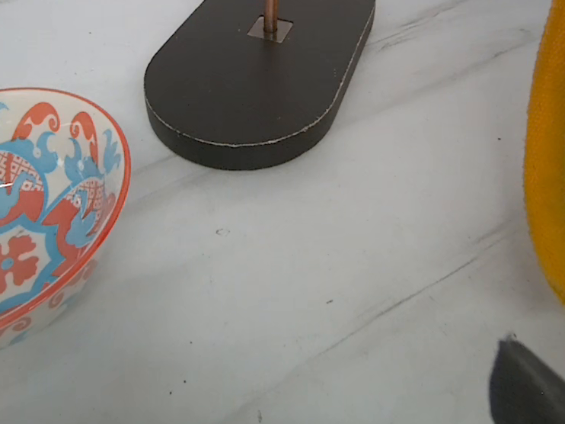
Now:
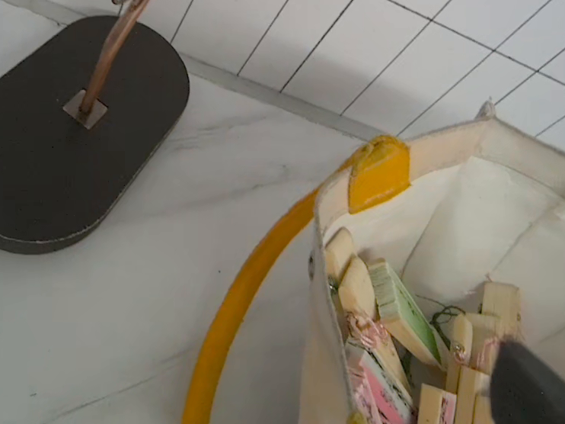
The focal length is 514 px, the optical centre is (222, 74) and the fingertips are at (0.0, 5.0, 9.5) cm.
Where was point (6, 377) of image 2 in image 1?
[289, 289]
